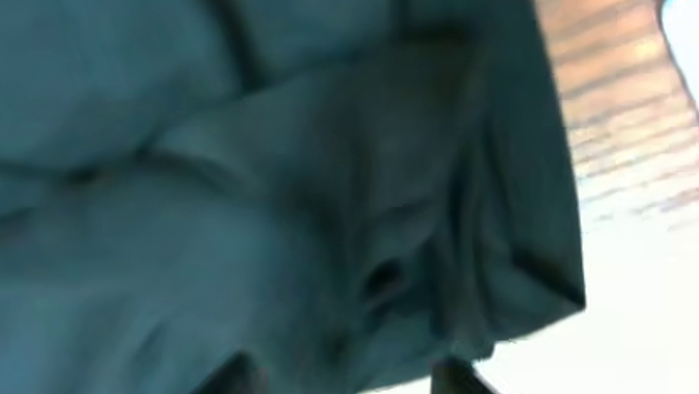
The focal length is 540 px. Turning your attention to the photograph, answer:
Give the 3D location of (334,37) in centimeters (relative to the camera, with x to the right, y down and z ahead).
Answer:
(-0.4, -4.4, 14.7)

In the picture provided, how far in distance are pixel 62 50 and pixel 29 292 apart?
0.09 metres

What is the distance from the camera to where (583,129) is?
15.0 centimetres

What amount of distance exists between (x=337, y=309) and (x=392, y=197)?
45 millimetres

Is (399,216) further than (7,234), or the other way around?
(7,234)

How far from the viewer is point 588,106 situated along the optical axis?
0.482 feet

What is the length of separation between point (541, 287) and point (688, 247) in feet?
0.14

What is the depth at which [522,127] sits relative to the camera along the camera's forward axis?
0.494ft

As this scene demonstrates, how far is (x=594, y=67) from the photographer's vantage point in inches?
5.61

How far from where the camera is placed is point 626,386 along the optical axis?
0.603 feet

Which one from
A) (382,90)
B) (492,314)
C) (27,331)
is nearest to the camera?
(382,90)

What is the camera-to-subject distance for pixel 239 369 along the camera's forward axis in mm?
84

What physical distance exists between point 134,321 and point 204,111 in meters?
0.09

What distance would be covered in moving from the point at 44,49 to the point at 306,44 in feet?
0.27

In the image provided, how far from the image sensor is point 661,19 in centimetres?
13.5

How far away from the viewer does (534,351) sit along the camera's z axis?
18.4 centimetres

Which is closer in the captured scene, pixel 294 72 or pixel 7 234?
pixel 294 72

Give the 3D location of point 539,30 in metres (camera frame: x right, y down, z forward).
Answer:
(0.049, -0.043, 0.140)

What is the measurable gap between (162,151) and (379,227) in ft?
0.23

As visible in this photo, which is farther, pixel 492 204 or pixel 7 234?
pixel 7 234

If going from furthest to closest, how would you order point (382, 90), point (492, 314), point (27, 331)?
point (27, 331)
point (492, 314)
point (382, 90)

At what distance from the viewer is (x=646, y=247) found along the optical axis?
162 mm

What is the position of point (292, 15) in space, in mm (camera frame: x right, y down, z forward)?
(-16, -50, 147)
